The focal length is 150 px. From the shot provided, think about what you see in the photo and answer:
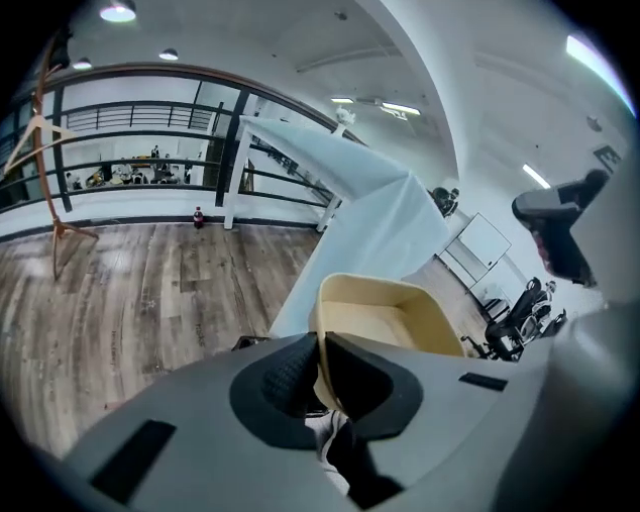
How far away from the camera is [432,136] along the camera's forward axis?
10.659 ft

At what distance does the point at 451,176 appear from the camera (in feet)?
10.351

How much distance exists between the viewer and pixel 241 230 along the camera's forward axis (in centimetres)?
107.6

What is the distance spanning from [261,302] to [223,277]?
25.3 centimetres

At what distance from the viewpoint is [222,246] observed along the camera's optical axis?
0.883 m

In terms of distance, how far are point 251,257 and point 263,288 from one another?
25.3cm

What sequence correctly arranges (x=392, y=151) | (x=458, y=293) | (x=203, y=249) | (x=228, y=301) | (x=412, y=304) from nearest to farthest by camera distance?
1. (x=412, y=304)
2. (x=228, y=301)
3. (x=203, y=249)
4. (x=458, y=293)
5. (x=392, y=151)

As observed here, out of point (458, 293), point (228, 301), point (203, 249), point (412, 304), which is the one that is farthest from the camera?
point (458, 293)

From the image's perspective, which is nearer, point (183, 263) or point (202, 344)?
point (202, 344)

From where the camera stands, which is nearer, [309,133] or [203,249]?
[309,133]

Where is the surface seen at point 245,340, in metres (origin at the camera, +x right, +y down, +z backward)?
(-0.199, 0.228, -0.354)

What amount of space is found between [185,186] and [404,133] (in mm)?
5882

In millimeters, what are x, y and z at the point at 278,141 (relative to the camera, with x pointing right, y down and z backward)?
(-102, -279, -316)

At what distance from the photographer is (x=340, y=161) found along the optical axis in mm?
186

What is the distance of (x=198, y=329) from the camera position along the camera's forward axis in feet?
1.635

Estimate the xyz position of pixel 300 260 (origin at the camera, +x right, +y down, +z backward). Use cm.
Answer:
(-14.8, 3.0, -113.5)

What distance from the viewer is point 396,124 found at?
3882 millimetres

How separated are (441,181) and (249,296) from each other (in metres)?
5.191

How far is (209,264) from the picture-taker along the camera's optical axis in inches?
29.48

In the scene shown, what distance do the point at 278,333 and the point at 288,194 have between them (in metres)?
1.246

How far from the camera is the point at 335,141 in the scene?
184 mm

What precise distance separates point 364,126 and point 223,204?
245.00 inches

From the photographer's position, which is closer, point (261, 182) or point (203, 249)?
point (203, 249)
